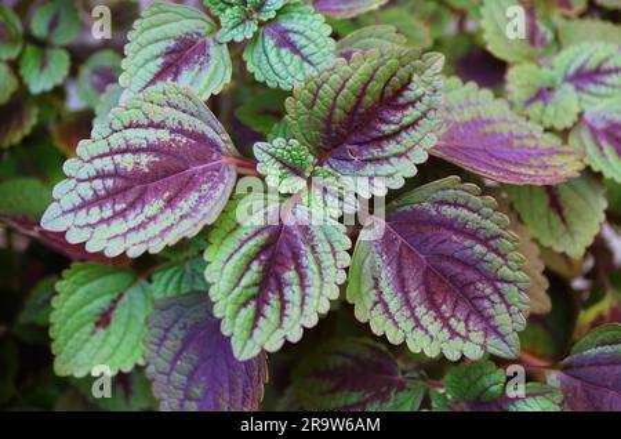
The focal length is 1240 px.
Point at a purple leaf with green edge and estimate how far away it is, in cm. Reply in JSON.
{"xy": [145, 176], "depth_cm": 43.7}
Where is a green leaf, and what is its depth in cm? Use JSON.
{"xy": [272, 272], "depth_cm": 43.1}
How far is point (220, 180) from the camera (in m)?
0.440
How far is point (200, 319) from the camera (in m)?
0.471
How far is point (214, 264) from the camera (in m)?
0.426
